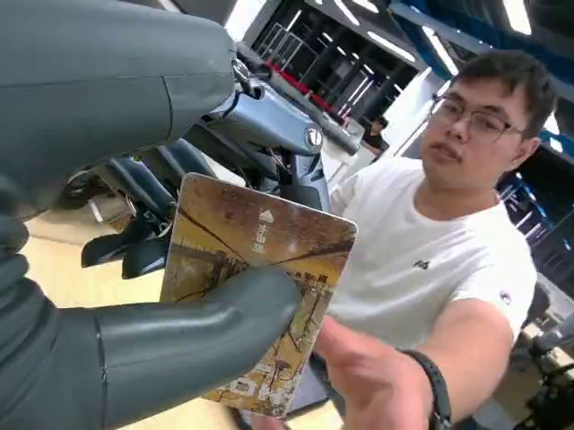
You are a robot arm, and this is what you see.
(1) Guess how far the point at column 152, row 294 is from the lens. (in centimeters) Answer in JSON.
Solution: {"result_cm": 44}
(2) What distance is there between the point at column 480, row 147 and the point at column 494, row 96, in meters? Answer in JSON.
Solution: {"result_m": 0.08}
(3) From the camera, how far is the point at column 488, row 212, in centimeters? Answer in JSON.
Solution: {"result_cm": 66}
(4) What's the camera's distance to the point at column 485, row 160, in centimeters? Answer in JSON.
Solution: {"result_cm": 59}
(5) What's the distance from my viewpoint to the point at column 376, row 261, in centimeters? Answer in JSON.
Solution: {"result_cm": 74}
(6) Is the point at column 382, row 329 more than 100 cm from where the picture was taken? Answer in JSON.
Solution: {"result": false}
